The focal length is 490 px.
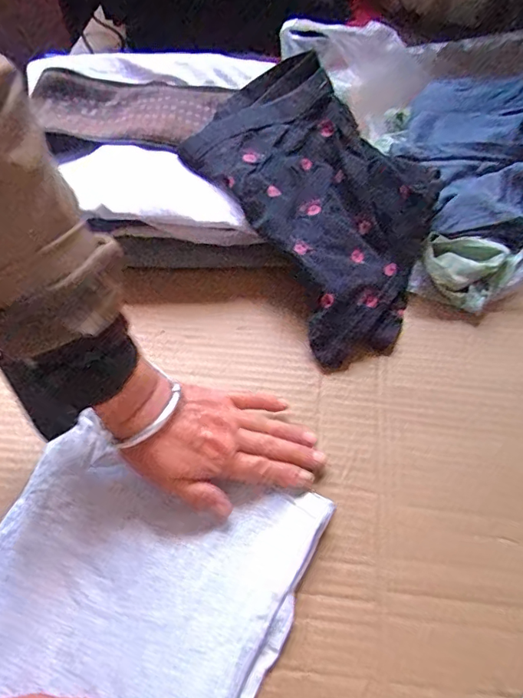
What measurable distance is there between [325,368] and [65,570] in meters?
0.256

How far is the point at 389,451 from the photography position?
15.78 inches

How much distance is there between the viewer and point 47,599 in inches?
13.18

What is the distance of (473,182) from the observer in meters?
0.526

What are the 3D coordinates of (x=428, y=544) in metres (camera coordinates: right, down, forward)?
(0.124, 0.146, 0.367)

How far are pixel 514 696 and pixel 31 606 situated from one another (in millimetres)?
323

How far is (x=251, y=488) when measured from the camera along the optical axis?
1.211 feet

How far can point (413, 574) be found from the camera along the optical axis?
14.05 inches

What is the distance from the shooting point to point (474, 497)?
38.3 cm

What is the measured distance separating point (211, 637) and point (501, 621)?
0.200m

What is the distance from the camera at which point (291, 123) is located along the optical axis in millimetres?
507

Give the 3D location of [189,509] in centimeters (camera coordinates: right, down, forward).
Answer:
(-5.4, 12.1, 36.9)

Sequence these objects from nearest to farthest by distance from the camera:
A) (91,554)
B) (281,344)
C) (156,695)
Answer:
(156,695)
(91,554)
(281,344)

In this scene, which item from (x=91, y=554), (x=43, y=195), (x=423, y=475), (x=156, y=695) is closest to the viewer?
(x=43, y=195)

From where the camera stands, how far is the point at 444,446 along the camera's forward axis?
401 millimetres

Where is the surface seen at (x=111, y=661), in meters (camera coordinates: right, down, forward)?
(-0.097, 0.203, 0.320)

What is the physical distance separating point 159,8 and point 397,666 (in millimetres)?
847

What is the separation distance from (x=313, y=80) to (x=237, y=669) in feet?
1.742

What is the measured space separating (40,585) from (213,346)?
229 millimetres

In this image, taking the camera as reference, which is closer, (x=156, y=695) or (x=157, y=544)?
(x=156, y=695)

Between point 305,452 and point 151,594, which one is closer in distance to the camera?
point 151,594

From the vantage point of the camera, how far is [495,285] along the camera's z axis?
0.467 meters

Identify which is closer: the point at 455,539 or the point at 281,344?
the point at 455,539
